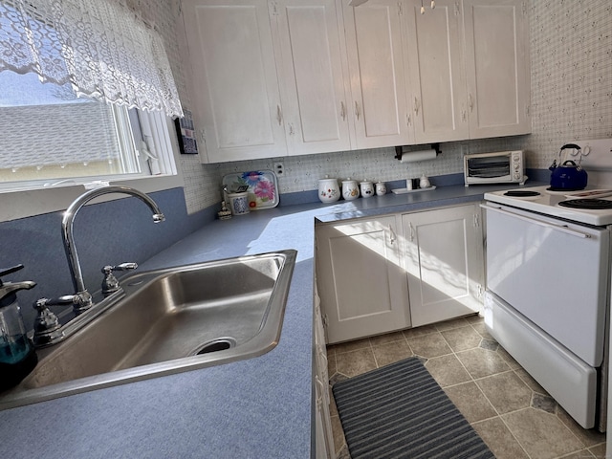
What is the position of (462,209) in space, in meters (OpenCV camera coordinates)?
(1.00, -0.12, 1.95)

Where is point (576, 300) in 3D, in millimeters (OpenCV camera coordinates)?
(1062, 280, 1204)

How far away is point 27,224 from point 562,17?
112 inches

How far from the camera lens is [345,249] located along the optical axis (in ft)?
6.21

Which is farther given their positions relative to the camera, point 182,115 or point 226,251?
point 182,115

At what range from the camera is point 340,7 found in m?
1.91

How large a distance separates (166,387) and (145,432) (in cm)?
8

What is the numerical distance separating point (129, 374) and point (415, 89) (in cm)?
222

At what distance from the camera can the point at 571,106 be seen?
1951 mm

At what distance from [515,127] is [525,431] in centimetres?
196

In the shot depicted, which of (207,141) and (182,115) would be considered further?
(207,141)

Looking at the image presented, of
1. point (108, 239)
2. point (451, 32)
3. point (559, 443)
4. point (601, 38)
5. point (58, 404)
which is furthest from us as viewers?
point (451, 32)

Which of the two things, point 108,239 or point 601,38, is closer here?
point 108,239

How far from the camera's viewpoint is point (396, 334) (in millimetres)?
2100

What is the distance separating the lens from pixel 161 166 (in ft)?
5.41

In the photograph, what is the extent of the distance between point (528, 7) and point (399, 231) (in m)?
1.82

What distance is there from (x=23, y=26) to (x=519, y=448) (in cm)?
205

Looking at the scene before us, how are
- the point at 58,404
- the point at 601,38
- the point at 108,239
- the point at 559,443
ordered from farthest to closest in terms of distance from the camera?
the point at 601,38 > the point at 559,443 > the point at 108,239 > the point at 58,404

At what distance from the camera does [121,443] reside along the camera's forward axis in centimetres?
40

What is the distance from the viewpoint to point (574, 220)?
1.20m

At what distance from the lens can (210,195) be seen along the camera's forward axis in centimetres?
217

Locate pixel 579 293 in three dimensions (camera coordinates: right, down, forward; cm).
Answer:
(106, 25, 119)

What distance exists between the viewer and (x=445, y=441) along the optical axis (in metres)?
1.30
